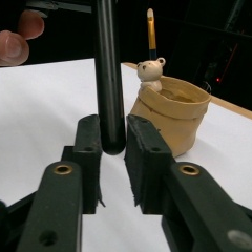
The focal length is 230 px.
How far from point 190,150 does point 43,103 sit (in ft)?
0.732

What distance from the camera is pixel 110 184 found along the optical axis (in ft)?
0.742

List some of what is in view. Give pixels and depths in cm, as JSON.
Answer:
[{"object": "tan cup", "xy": [170, 119], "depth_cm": 24.9}, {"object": "thin brush", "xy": [152, 32], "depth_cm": 26.6}, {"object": "black handle", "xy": [108, 79], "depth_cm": 8.9}]

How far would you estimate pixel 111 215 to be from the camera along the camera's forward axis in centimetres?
19.5

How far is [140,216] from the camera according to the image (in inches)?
7.87

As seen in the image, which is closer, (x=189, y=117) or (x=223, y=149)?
(x=189, y=117)

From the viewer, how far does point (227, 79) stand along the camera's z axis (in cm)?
191.2

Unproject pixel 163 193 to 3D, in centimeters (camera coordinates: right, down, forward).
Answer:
(1.2, 2.2, 7.5)

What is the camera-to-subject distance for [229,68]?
190.4 cm

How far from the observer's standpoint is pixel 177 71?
1.527 meters

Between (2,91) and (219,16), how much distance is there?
184.9 centimetres

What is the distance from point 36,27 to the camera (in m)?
0.138

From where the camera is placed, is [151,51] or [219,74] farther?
[219,74]

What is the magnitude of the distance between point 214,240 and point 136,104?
0.781ft

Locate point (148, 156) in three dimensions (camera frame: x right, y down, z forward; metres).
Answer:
(0.007, 0.010, 0.073)

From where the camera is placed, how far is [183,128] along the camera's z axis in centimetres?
25.6

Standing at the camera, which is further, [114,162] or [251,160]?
[251,160]

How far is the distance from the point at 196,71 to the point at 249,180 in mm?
1437
